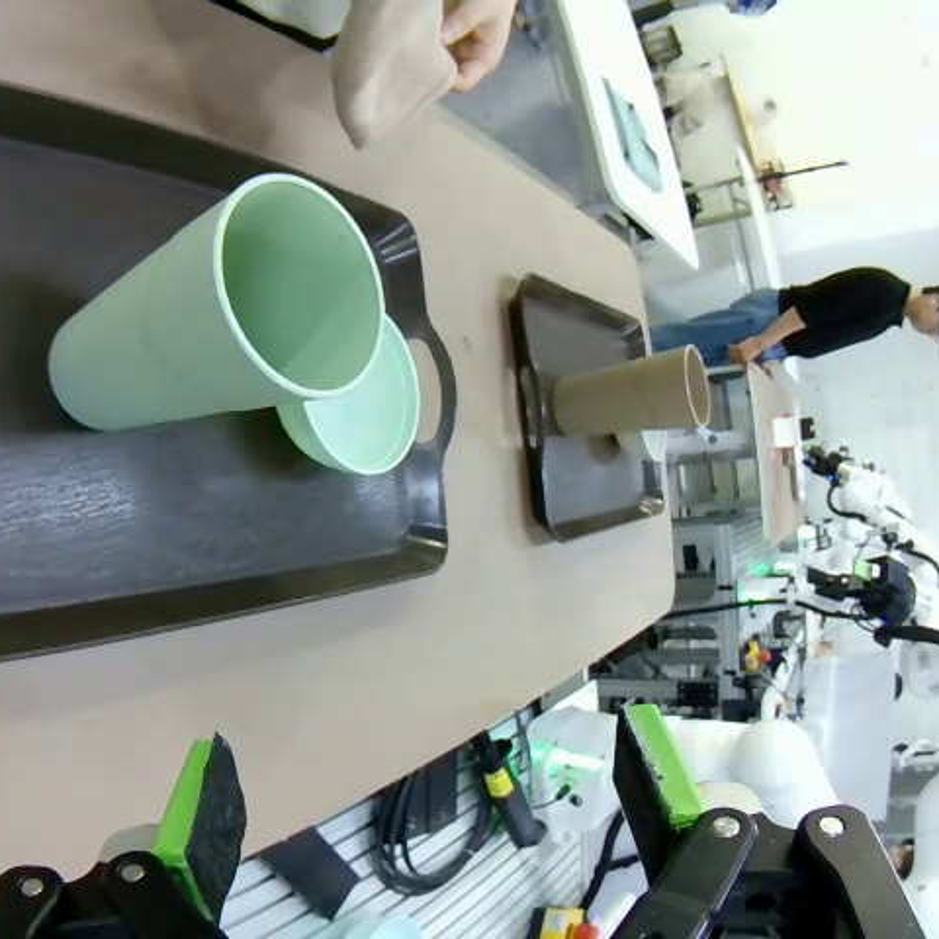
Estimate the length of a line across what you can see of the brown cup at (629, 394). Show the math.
Actual size ≈ 6.9 cm
Edge pixels: (623, 364), (637, 429)
Size in the image = √((637 - 623)² + (429 - 364)²) = 66 px
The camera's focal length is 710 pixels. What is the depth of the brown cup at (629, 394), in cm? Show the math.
Depth = focal length × actual size / size in the image = 710 × 6.9 / 66 = 74.2 cm
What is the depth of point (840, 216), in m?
3.251
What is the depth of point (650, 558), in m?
1.000
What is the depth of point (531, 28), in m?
3.138
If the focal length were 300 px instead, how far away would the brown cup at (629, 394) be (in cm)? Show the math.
Depth = focal length × actual size / size in the image = 300 × 6.9 / 66 = 31.4 cm
